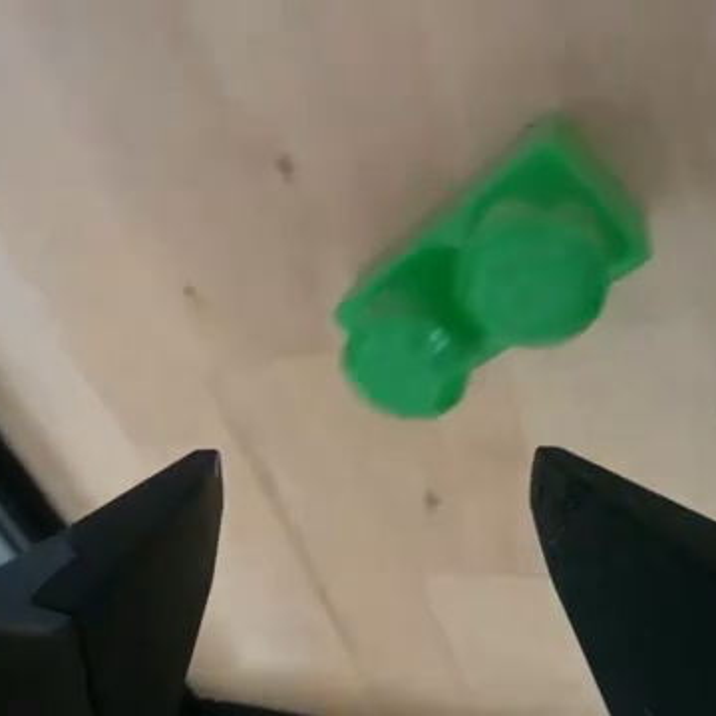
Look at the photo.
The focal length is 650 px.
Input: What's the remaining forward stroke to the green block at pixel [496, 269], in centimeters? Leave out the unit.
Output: 1.1
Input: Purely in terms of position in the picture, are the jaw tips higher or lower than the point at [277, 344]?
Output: lower
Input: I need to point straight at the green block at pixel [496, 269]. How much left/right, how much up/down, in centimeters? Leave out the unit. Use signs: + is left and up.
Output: (-1.8, 3.3)
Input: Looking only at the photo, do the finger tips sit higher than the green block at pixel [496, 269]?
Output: no
